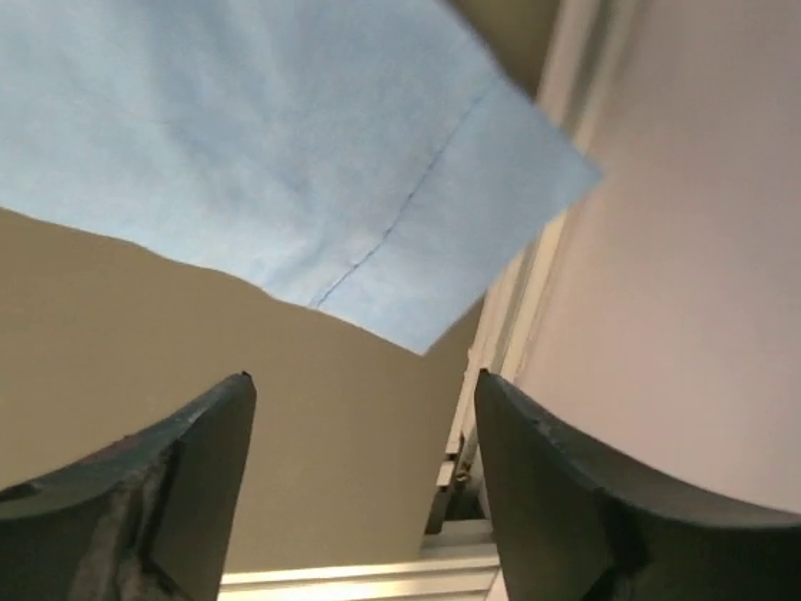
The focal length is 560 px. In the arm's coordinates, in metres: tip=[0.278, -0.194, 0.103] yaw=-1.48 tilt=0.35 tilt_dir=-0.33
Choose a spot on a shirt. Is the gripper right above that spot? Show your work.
Shirt: pixel (206, 103)
Spot straight below the gripper: (335, 255)
Gap right in the picture ≈ -0.040 m
Gap up in the picture ≈ 0.058 m
Picture right, in the arm's axes = (cos(yaw), sin(yaw)) = (cos(-1.48), sin(-1.48)) = (0.091, -0.996)
Picture up, in the arm's axes = (-sin(yaw), cos(yaw)) = (0.996, 0.091)
Move = gap right × picture right + gap up × picture up = -0.040 × (0.091, -0.996) + 0.058 × (0.996, 0.091) = (0.054, 0.045) m
Target = tip + move = (0.278, -0.194) + (0.054, 0.045) = (0.332, -0.149) m
Distance to move = √(0.054² + 0.045²) = 0.070 m
Lined up (within 0.02 m)? 0.070 ≥ 0.02, so no
